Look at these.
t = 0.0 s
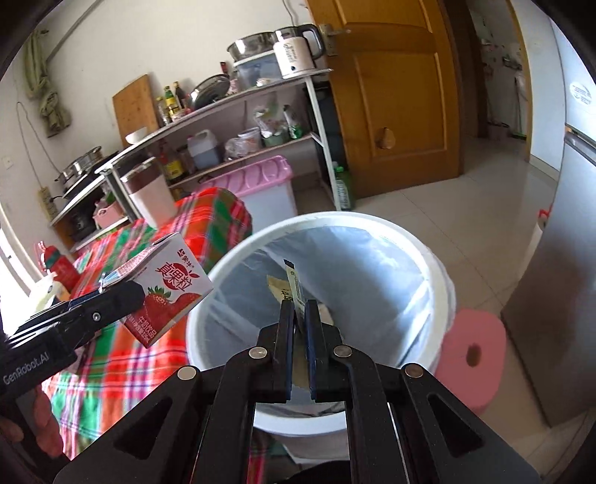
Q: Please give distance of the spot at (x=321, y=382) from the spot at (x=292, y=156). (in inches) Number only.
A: 54.1
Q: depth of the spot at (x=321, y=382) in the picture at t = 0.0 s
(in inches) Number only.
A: 2.7
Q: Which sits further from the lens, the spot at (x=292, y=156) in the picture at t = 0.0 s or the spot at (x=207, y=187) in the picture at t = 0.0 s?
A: spot at (x=292, y=156) in the picture at t = 0.0 s
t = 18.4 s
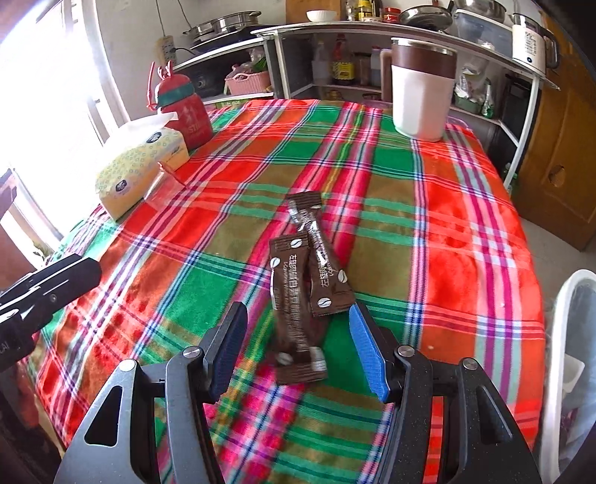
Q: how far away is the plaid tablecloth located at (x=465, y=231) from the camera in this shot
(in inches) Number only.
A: 5.7
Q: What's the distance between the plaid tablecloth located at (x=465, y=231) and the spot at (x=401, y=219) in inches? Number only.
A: 2.2
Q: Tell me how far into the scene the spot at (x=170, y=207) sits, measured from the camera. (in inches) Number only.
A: 8.3
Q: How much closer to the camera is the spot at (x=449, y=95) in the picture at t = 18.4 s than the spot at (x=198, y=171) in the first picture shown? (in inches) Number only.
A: 39.2
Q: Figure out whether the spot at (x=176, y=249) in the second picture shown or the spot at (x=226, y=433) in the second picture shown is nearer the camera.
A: spot at (x=226, y=433) in the second picture shown
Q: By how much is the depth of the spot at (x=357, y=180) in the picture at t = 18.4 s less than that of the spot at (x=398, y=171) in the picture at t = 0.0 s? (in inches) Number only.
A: 37.1
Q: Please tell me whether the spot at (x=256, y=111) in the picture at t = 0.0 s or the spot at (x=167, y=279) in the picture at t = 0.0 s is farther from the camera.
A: spot at (x=256, y=111) in the picture at t = 0.0 s
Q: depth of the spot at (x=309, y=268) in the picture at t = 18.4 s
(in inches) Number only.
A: 5.4
